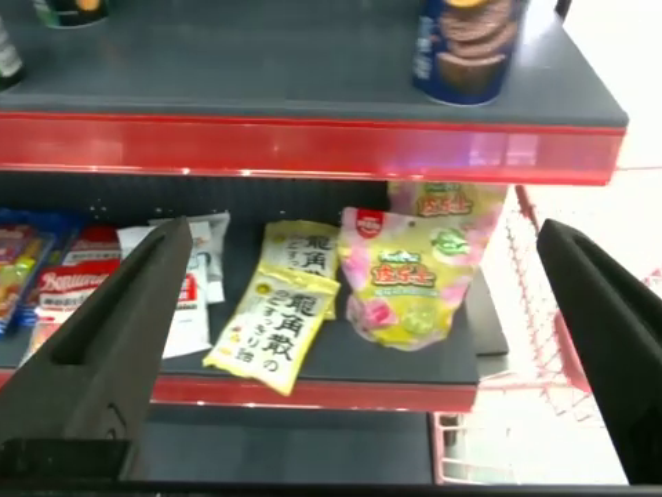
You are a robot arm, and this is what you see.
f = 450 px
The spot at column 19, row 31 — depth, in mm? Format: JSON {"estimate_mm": 381}
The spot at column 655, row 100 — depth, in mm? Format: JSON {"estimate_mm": 2230}
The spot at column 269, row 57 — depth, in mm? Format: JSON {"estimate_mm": 350}
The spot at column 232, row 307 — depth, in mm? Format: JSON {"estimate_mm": 685}
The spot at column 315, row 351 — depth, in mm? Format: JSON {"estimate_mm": 649}
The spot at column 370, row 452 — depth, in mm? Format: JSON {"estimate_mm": 915}
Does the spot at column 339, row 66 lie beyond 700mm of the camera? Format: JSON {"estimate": false}
